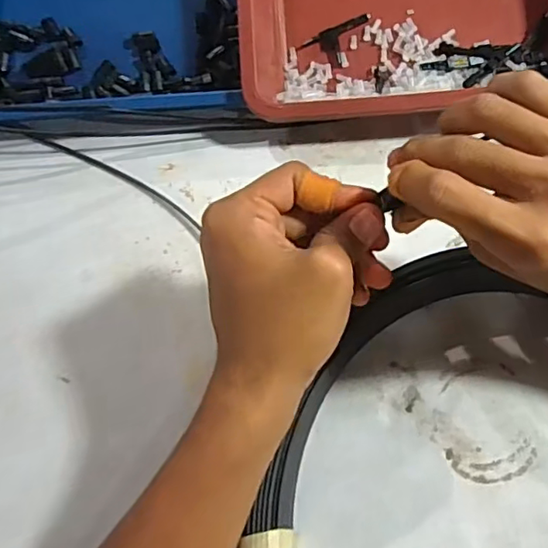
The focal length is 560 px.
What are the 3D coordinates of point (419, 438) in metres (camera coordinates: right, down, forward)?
(0.084, 0.089, 0.325)

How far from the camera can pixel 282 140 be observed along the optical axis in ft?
1.369

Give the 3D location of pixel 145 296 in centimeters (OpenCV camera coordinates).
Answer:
(-7.8, 1.0, 39.5)

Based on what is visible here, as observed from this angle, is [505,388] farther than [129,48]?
No

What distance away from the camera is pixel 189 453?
260 millimetres

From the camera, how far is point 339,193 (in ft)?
0.873

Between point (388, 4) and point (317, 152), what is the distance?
13.7 cm

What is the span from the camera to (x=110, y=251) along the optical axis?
41.0 cm

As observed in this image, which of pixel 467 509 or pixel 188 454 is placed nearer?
pixel 188 454

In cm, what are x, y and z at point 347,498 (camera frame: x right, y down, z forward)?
(4.3, 11.6, 32.3)

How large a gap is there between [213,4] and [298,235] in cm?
25.4

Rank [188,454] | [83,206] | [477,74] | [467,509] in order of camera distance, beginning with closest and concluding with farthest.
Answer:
[188,454] < [467,509] < [477,74] < [83,206]

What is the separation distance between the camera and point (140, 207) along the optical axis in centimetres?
41.8

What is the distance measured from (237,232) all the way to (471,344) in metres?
0.171

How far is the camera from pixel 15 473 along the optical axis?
14.44 inches

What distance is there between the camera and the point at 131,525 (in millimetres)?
269

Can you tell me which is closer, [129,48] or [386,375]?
[386,375]

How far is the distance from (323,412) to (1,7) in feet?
1.333

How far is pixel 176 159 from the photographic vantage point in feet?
1.405

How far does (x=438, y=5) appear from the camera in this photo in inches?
15.81

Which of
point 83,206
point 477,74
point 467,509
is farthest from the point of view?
point 83,206

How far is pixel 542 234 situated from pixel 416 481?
0.563ft

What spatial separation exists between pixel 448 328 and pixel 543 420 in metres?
0.073
